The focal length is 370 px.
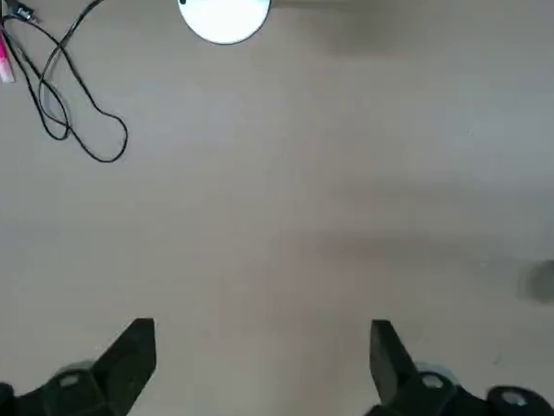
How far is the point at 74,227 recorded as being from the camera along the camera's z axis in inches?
24.85

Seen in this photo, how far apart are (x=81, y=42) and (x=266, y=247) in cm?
43.7

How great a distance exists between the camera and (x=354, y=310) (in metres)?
0.634

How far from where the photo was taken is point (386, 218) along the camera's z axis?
607 mm

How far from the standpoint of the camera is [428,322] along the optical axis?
631 millimetres

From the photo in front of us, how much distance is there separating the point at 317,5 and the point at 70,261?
1.910ft

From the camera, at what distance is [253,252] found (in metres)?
0.625

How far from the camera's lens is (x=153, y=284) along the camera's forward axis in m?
0.641

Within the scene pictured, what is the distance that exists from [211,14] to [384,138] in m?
0.326

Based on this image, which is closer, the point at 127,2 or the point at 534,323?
the point at 127,2

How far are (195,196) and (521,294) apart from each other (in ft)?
1.878

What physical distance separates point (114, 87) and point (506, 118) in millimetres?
622

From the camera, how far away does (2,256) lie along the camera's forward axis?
644 millimetres

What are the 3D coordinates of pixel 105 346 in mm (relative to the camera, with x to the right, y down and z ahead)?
(-304, 245, 664)

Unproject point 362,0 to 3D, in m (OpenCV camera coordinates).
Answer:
(0.130, -0.315, 0.557)

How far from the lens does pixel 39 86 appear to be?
59.6cm

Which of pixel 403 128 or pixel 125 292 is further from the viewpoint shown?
pixel 125 292

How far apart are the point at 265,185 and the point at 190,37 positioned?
0.844 ft

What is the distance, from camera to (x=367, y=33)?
56.4cm

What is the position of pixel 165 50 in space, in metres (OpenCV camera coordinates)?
(-0.174, -0.246, 0.581)

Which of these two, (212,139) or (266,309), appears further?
(266,309)
